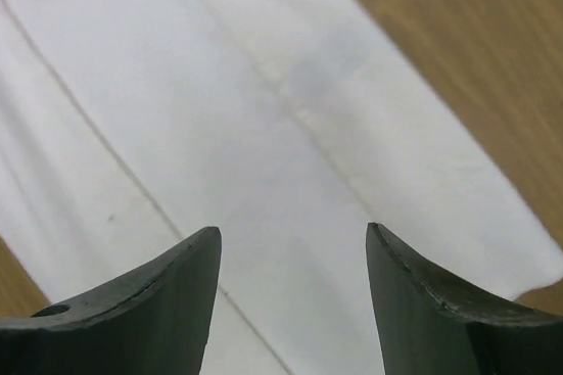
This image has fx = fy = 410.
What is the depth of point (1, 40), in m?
0.281
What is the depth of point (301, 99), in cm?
26.7
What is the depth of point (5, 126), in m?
0.287
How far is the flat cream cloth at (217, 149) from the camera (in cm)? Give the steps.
Physical span ≈ 30.6 cm
Endpoints: (44, 292), (372, 22)
Span in pixels = √((372 − 44)² + (292 − 22)²) = 425 px
Distance from the camera = focal length × physical span ÷ span in pixels = 410 × 30.6 ÷ 425 = 29.5 cm
